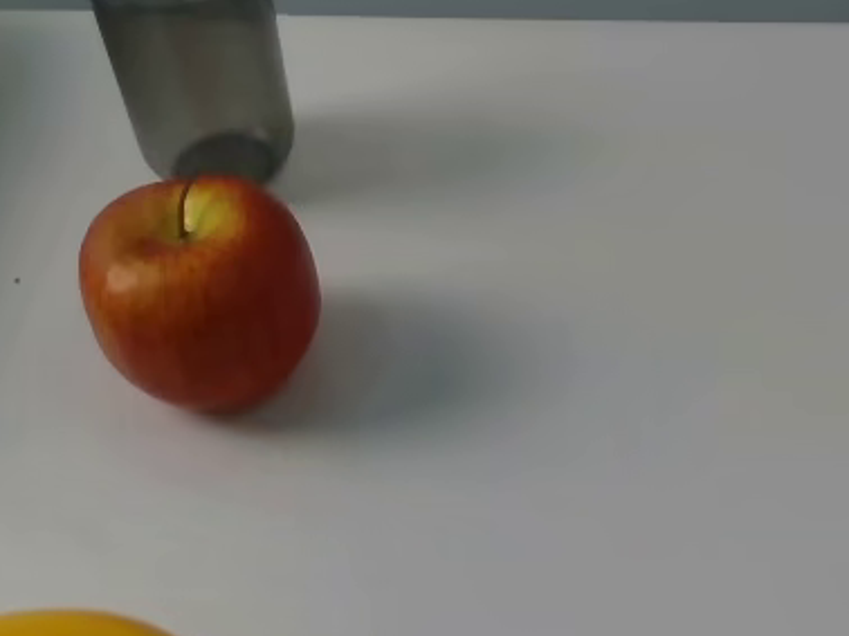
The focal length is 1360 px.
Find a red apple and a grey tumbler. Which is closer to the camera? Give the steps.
Red apple: pixel (198, 293), depth ≈ 44.7 cm
Grey tumbler: pixel (187, 48), depth ≈ 51.7 cm
Compare the depths: 44.7 < 51.7
Closer: red apple
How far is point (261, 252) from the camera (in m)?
0.459
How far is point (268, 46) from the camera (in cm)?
54.3
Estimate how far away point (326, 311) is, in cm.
52.4
